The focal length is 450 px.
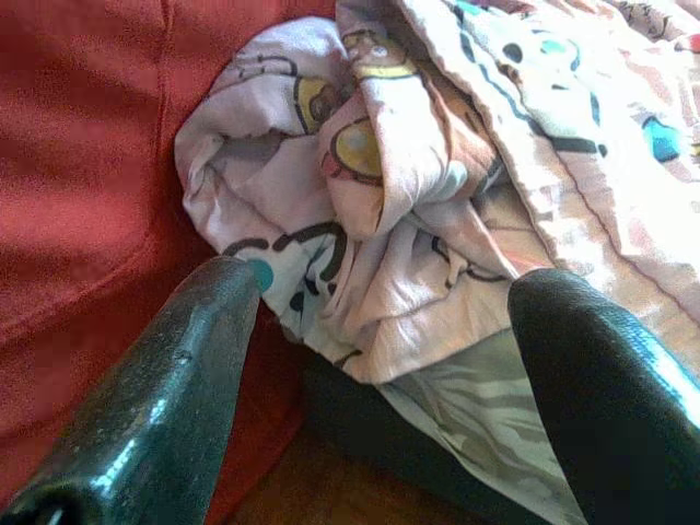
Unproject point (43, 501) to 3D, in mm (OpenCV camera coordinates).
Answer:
(-34, 26, 49)

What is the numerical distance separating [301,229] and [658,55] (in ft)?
1.604

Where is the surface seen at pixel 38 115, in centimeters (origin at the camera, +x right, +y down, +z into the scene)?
(-14.8, -6.9, 21.0)

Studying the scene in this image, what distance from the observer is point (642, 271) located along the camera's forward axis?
1.039 feet

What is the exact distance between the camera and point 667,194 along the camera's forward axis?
0.371 m

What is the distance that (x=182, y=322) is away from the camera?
0.071 metres

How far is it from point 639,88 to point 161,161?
0.475 meters

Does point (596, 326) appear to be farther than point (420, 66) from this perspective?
No

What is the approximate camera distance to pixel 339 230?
34.3cm

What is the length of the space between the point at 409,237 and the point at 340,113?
0.341 ft

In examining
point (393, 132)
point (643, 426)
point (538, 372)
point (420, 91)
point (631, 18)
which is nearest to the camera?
point (643, 426)

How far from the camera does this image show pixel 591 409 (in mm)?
72

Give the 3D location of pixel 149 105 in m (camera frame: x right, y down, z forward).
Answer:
(-0.128, -0.099, 0.280)

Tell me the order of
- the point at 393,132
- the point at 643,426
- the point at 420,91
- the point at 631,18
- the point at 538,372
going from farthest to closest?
the point at 631,18
the point at 420,91
the point at 393,132
the point at 538,372
the point at 643,426

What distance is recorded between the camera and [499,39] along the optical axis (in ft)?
1.213

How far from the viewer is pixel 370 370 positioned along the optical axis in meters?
0.323

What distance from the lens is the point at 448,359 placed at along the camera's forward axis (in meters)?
0.356

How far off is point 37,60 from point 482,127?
0.872ft

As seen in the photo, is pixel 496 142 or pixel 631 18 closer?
pixel 496 142

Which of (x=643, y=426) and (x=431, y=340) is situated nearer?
(x=643, y=426)

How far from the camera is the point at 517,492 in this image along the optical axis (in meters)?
0.420

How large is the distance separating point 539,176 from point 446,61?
0.355 ft

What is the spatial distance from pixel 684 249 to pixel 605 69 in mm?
221
